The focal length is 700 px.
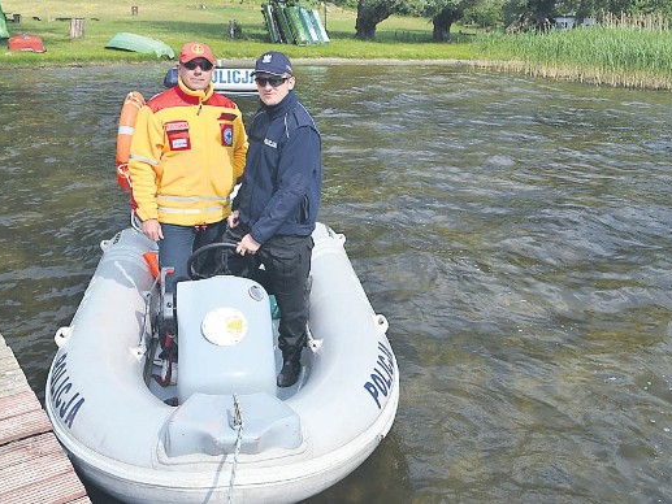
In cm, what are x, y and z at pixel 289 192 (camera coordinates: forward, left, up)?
(407, 27, 34)

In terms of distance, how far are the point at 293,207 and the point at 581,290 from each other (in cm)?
412

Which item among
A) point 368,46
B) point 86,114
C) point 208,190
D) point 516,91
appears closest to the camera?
point 208,190

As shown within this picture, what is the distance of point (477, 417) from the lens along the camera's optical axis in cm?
505

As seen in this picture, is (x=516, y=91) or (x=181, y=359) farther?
(x=516, y=91)

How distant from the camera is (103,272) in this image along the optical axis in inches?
208

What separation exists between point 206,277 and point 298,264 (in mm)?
626

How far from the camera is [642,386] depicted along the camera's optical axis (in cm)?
550

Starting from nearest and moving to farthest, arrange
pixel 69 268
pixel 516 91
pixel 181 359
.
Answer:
pixel 181 359 < pixel 69 268 < pixel 516 91

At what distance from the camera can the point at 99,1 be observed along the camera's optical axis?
148 ft

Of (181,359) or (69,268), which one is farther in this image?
(69,268)

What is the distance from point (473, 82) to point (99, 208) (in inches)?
579

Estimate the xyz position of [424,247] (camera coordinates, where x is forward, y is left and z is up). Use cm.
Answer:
(815, -102, 5)

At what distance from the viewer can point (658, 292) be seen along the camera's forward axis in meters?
7.16

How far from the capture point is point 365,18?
32.2 m

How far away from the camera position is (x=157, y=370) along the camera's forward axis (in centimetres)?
469

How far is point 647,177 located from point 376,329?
823cm

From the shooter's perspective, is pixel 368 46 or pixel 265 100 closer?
pixel 265 100

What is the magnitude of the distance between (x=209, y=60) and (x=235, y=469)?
7.98 feet

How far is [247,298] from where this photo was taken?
13.0 feet

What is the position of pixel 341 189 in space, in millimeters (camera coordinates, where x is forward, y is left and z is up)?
(10206, -74, 913)

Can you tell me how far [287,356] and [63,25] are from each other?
31012mm

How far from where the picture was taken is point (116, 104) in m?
15.3
